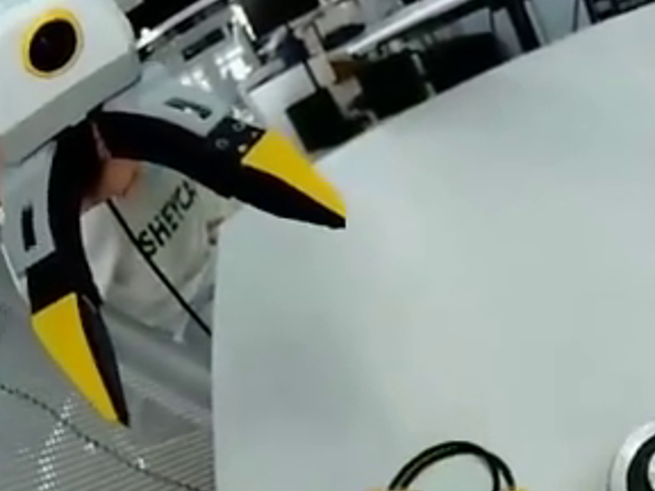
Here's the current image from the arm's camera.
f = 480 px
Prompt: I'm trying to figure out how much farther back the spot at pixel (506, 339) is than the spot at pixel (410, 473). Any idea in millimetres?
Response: ~29 millimeters

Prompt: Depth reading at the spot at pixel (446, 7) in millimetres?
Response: ~591 millimeters

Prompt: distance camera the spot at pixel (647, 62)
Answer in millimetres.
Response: ~368 millimeters

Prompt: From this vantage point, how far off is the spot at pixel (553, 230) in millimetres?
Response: ~229 millimeters

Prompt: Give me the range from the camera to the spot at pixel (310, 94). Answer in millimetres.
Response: ~3671 millimeters

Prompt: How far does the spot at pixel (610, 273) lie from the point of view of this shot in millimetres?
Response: ~182 millimeters

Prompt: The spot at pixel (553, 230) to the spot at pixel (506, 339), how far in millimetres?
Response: ~77 millimeters

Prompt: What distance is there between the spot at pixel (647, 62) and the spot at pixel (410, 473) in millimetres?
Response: ~437 millimeters

